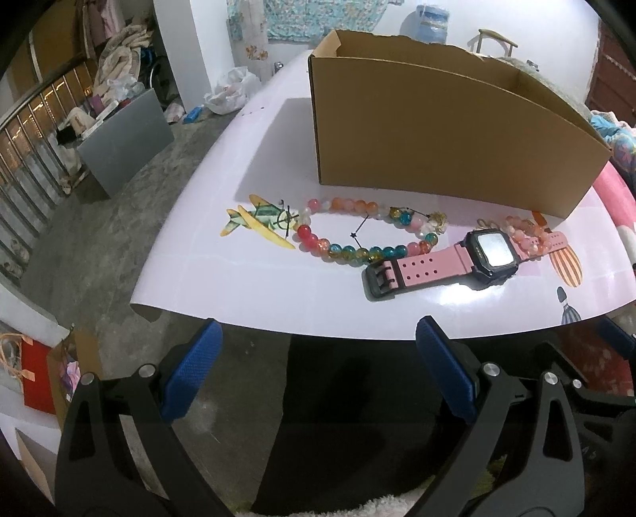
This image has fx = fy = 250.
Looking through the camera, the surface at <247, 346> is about 24.6 inches away.
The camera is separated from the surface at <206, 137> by 46.7 inches.
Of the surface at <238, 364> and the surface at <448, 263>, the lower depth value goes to the surface at <448, 263>.
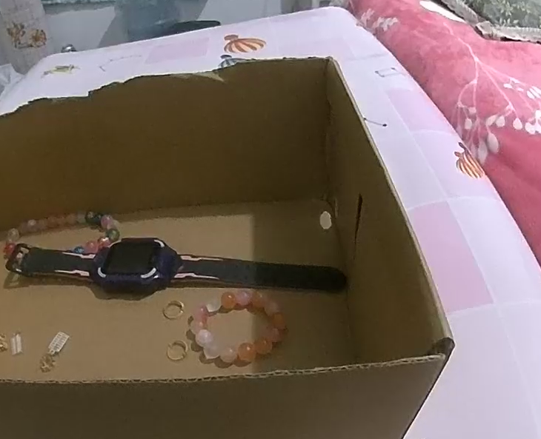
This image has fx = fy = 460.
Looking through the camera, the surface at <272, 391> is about 4.8 inches away.
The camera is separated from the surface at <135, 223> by 13.3 inches.
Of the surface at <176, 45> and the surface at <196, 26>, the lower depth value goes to the surface at <176, 45>.
